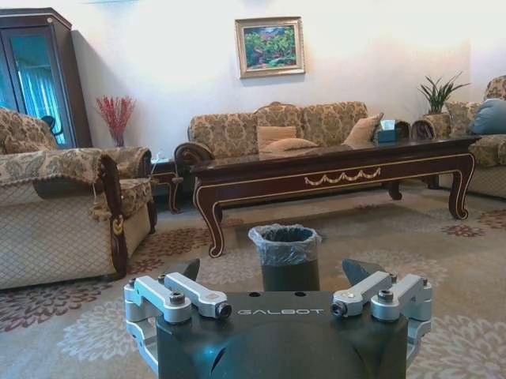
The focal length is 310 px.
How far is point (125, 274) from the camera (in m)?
1.624
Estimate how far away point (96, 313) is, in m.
1.271
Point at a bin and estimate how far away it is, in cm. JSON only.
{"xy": [285, 256], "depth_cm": 107.9}
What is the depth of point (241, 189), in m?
1.721
